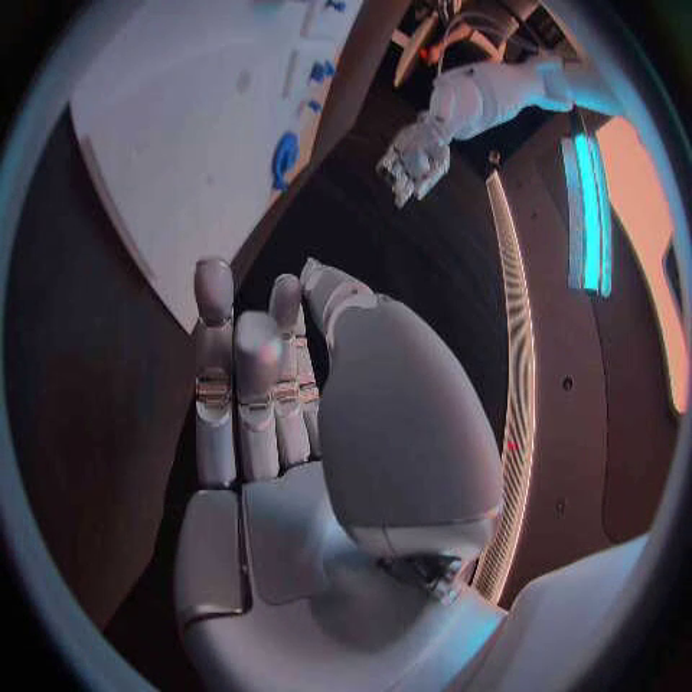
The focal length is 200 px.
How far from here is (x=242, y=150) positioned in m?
0.16

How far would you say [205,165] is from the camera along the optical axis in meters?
0.12

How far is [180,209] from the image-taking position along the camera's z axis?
4.74 inches

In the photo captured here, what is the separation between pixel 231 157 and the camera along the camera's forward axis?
0.487 feet

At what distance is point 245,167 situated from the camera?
0.18 meters

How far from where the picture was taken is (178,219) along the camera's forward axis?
12.3 centimetres

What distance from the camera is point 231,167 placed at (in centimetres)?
15.8

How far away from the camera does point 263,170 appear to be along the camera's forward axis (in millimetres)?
223
